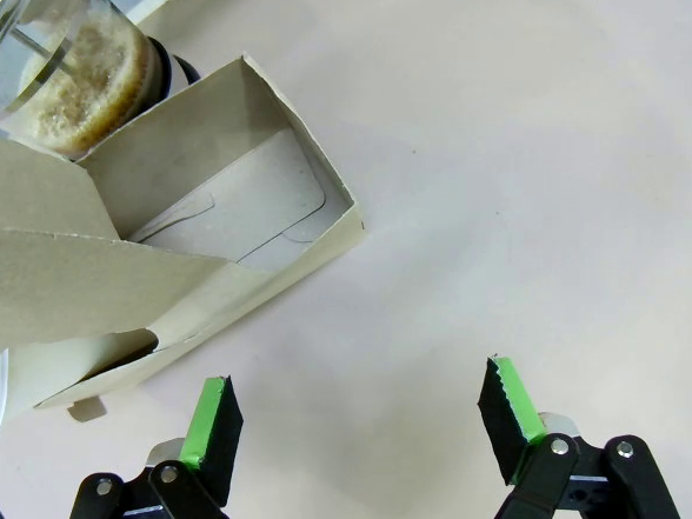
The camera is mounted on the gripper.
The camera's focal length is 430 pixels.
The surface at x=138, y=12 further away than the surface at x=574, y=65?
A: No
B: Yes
B
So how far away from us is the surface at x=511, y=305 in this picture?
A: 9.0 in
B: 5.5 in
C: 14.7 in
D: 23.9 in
A
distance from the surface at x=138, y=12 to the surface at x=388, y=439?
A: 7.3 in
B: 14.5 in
B
